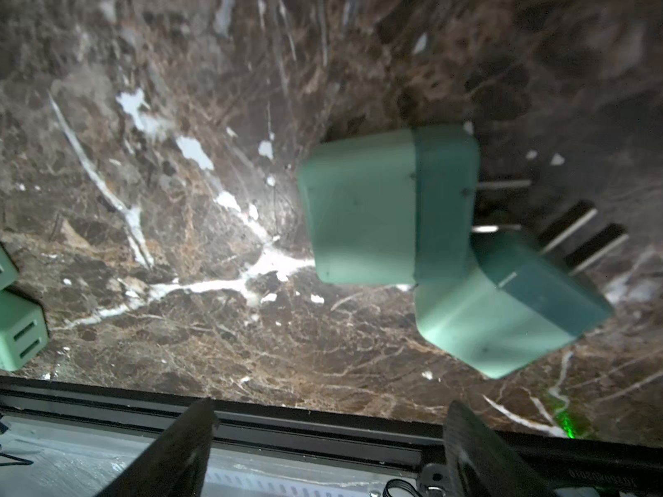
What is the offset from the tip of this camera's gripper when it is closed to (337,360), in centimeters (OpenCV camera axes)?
(0.5, 0.6, 5.9)

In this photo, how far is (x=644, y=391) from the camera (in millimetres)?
134

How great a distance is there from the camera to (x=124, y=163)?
0.11 metres

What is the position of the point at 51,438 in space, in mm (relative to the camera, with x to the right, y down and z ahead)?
(-277, 175, 265)

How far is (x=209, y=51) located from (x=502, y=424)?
8.59 inches

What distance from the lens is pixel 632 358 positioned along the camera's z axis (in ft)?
0.41

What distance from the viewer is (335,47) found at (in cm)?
8.2

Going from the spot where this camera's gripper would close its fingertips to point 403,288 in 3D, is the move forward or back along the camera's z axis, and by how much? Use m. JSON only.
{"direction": "forward", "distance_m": 0.028}

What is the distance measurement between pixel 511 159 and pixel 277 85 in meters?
0.08

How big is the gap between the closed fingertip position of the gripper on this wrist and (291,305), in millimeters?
53

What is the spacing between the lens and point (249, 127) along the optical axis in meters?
0.10

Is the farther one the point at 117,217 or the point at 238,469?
the point at 238,469

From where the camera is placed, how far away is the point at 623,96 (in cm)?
7.9

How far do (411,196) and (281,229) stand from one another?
59mm

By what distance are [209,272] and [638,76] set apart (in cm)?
16.1

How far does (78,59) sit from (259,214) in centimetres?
7.6

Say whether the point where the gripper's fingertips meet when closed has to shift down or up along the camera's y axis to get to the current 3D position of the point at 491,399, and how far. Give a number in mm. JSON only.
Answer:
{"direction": "down", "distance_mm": 25}

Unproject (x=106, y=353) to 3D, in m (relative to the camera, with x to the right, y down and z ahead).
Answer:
(-0.153, 0.067, 0.185)

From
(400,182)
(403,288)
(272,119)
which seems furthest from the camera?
(403,288)

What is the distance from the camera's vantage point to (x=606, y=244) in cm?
9.4

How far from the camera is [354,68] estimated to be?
0.276ft

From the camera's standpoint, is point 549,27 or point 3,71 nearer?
point 549,27

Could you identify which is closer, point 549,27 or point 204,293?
point 549,27

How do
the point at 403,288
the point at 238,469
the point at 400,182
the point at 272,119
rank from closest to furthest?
the point at 400,182 < the point at 272,119 < the point at 403,288 < the point at 238,469

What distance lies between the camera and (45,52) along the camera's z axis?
0.09m

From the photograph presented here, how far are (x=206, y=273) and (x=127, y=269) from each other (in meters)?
0.04

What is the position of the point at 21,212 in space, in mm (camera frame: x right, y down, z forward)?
(-150, -16, 131)
